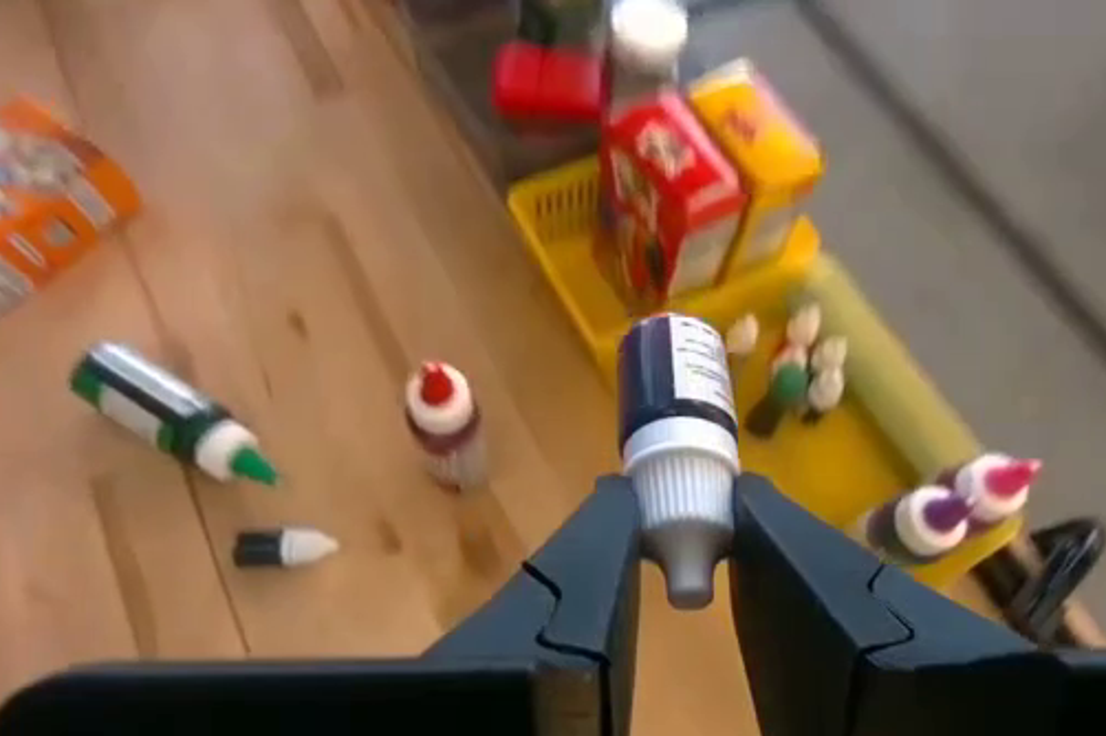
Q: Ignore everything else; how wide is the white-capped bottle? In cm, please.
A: 1.6cm
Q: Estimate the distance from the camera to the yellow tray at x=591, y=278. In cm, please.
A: 45.6cm
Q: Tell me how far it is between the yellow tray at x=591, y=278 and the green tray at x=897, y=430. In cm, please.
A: 20.7cm
